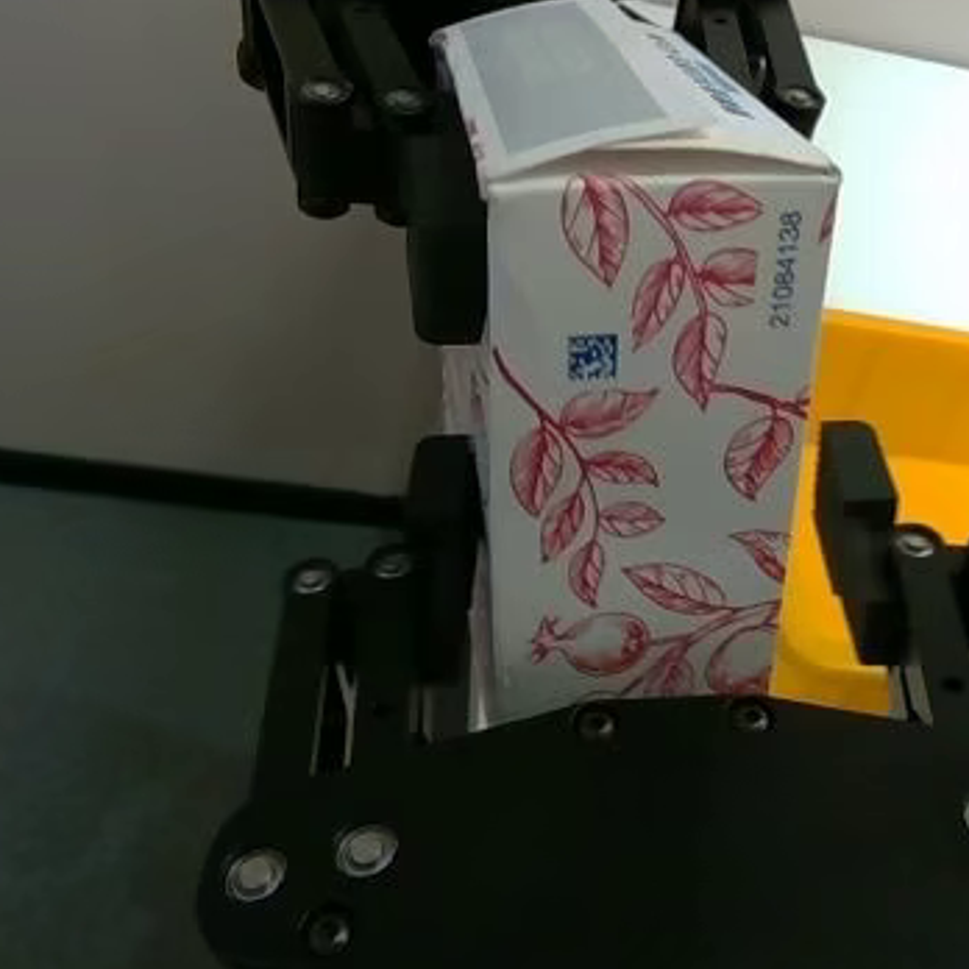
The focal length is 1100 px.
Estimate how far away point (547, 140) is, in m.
0.12
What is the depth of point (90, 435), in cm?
114.3
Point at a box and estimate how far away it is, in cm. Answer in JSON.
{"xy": [650, 438], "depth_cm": 12.6}
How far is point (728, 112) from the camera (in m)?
0.12
